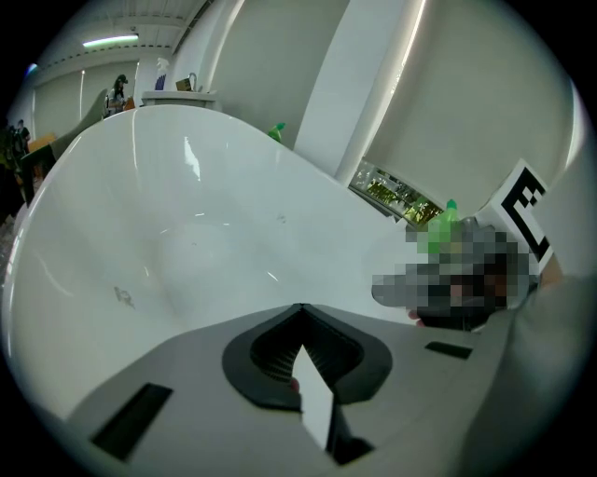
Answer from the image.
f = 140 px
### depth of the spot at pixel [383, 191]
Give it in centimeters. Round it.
80 cm

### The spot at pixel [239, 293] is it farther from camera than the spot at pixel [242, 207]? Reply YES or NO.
NO

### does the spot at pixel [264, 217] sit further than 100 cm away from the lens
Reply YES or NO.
NO

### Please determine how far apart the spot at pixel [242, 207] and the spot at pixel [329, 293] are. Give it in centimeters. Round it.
52 cm

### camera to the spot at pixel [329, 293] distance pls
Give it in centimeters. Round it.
45 cm

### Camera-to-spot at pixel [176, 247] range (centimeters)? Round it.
48 cm

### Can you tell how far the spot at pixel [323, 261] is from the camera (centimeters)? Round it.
44 cm

